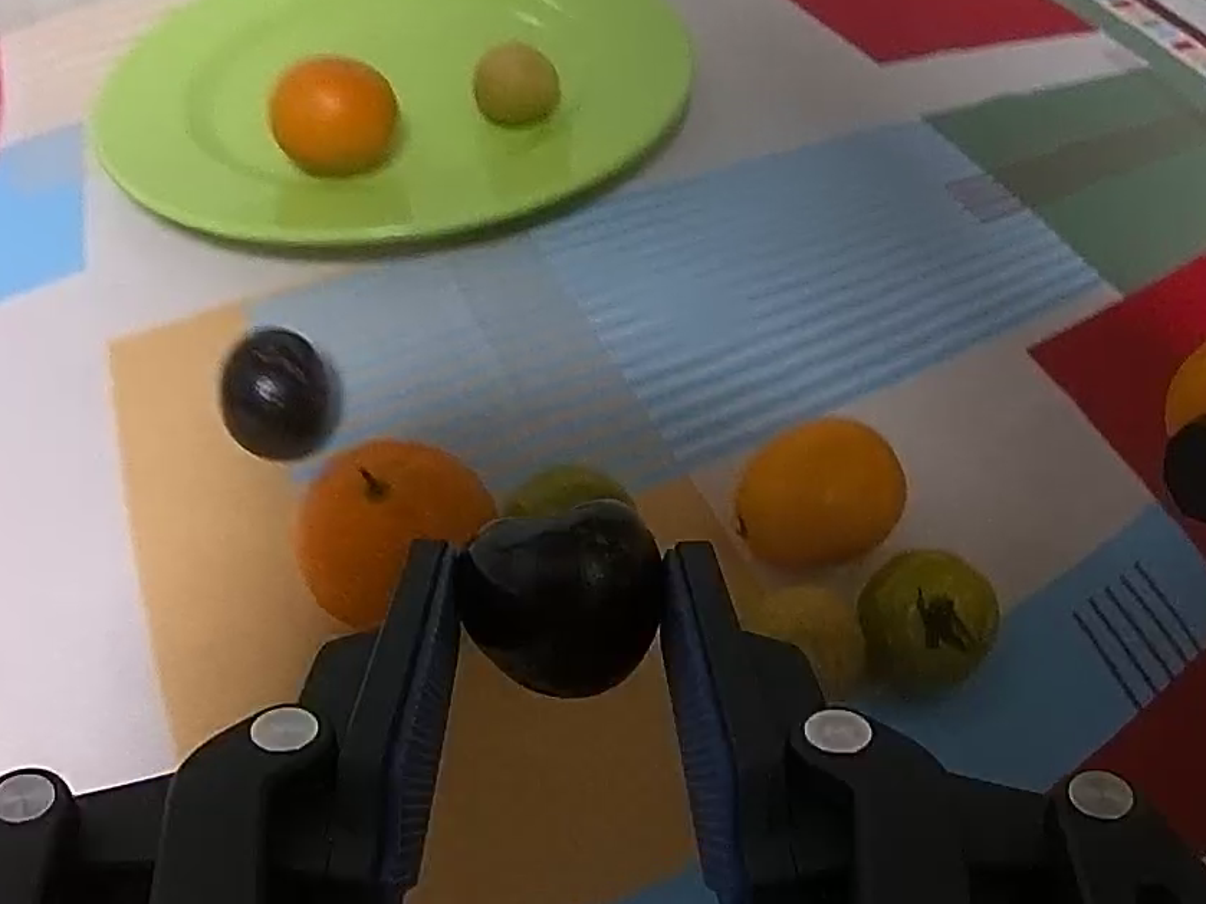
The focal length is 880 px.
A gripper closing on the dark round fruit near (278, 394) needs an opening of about 1in.
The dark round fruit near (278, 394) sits 8in from the camera.
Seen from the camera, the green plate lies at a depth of 11in.
